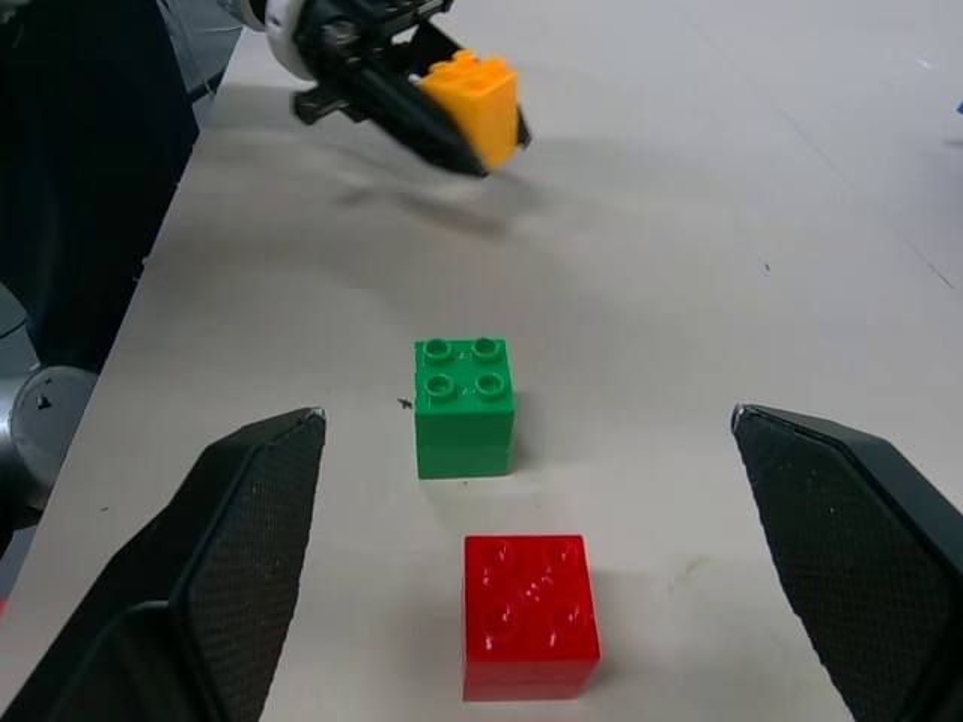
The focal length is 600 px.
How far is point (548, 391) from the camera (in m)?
0.225
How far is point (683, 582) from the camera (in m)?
0.176
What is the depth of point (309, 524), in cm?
9.4
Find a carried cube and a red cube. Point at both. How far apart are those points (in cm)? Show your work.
Carried cube: pixel (471, 109), depth ≈ 26.5 cm
Red cube: pixel (530, 615), depth ≈ 13.8 cm
Offset in the image plane ≈ 17.2 cm
Depth offset = 26.5 - 13.8 = 12.7 cm
Distance = √(offset in the image plane² + depth offset²) = √(17.2² + 12.7²) = 21.4 cm
